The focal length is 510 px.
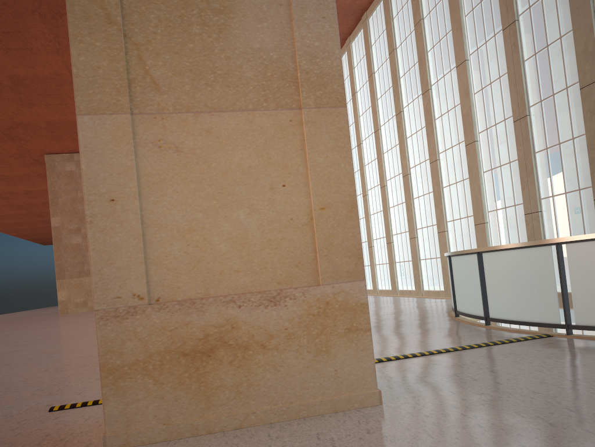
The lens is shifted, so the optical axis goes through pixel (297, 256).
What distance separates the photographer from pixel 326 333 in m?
5.91

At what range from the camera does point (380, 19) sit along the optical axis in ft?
99.0

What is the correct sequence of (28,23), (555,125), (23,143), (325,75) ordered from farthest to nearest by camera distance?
(23,143) → (28,23) → (555,125) → (325,75)

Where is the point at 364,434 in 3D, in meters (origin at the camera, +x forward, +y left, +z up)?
(4.98, -0.65, -1.71)

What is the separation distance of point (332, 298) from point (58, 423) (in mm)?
3975

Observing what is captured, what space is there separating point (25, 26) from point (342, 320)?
31712 millimetres

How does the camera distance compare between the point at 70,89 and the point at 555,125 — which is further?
the point at 70,89

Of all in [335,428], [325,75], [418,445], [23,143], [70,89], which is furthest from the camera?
[23,143]

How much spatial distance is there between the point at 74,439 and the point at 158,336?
5.51 feet

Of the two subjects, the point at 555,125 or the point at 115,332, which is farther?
the point at 555,125

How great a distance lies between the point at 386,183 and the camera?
1240 inches

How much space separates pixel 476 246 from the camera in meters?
22.7

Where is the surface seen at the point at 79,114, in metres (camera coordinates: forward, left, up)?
(5.45, 2.31, 1.50)

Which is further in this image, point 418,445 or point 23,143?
point 23,143

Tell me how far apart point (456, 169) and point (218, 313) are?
20.4m

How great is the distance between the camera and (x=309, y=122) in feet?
19.7

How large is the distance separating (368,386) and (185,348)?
2145 millimetres

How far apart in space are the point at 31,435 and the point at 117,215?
304cm

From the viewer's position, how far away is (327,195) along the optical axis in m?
6.01

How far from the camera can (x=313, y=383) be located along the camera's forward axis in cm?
584

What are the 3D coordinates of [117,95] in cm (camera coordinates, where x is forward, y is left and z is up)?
(554, 194, 174)

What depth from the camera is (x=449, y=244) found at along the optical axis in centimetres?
2494

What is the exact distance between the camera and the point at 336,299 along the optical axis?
19.5 feet
